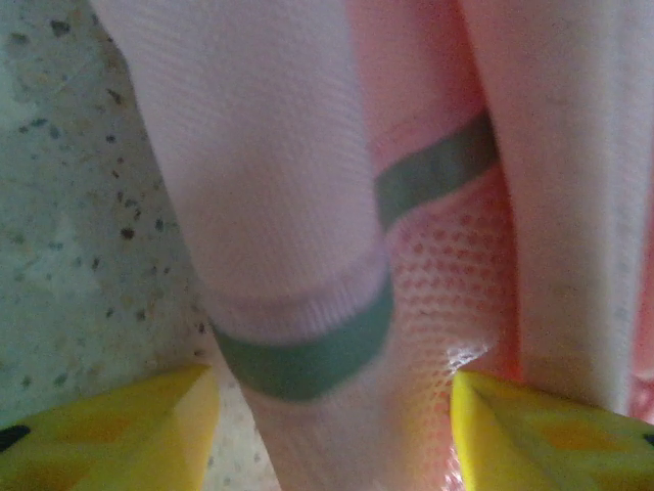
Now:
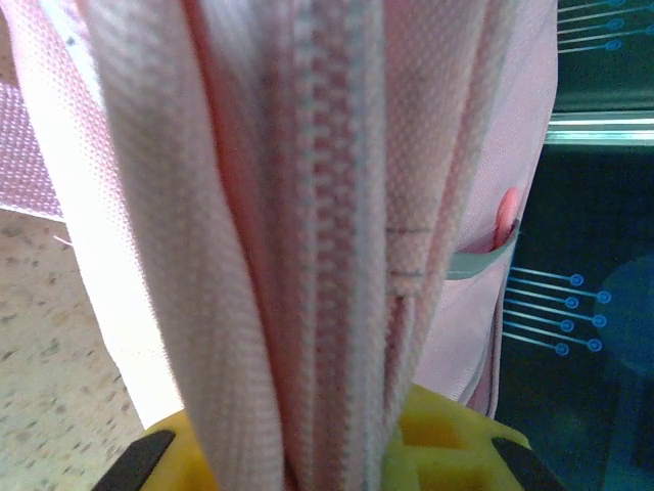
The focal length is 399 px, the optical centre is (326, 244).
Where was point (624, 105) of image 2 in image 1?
out of view
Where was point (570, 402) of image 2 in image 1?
out of view
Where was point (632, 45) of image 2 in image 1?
out of view
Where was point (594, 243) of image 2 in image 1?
out of view
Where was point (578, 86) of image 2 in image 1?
out of view
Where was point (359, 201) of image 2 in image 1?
out of view
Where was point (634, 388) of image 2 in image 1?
out of view
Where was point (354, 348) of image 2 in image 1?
out of view
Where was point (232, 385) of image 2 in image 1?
out of view
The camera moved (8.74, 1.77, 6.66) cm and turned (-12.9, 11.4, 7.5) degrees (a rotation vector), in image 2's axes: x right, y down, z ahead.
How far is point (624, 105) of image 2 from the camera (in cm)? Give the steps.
Same point in image 1: out of view, so can't triangulate
Estimated depth ≈ 61.2 cm
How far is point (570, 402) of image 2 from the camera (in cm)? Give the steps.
Same point in image 1: out of view, so can't triangulate
Estimated depth ≈ 58.2 cm
